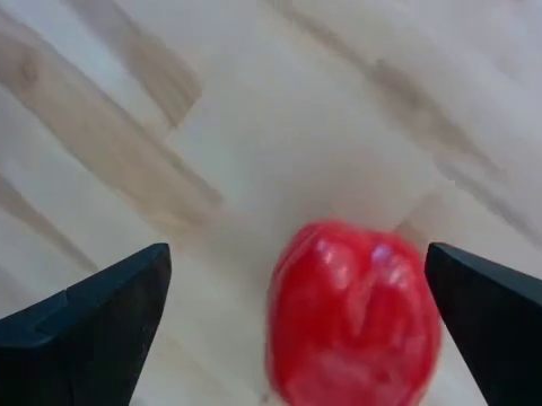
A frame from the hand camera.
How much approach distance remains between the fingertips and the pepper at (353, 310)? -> Approx. 0.016 m
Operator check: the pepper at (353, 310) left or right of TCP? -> Right
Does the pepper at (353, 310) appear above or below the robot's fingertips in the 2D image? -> Below
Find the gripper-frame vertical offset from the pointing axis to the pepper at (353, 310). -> Down 0.028 m
